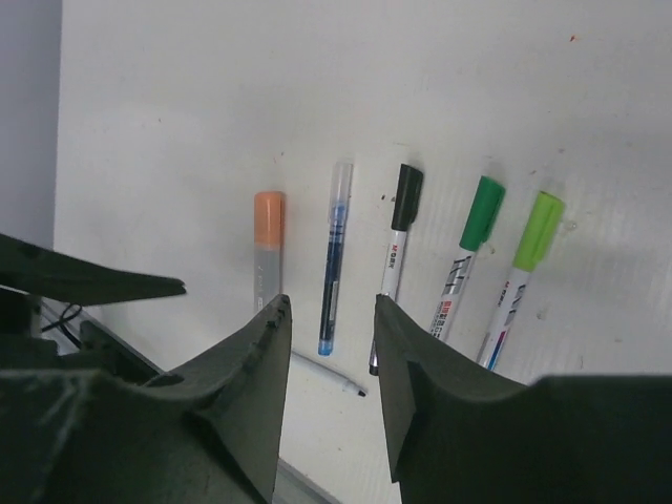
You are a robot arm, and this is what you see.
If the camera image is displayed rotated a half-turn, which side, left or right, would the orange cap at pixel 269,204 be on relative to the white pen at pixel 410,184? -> right
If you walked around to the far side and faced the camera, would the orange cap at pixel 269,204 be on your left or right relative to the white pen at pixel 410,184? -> right
